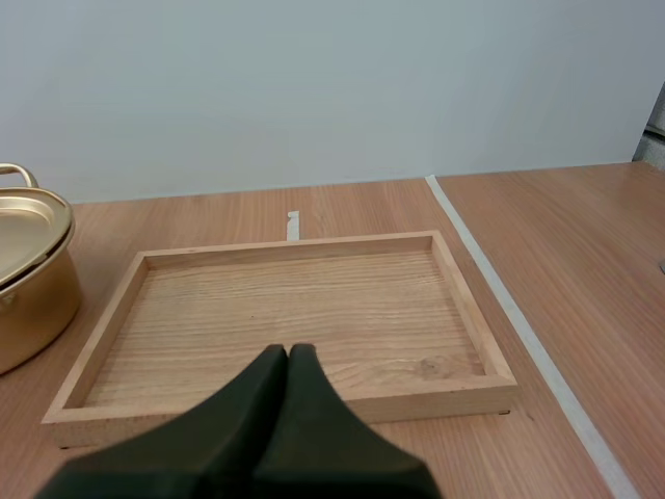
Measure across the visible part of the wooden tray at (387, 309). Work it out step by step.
True span: about 25.9 cm
Edge pixels: (82, 351), (485, 319)
Span in pixels = sqrt((485 - 82)^2 + (351 - 319)^2) = 404 px
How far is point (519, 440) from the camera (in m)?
0.218
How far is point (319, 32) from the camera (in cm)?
38.4
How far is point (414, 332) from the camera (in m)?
0.275
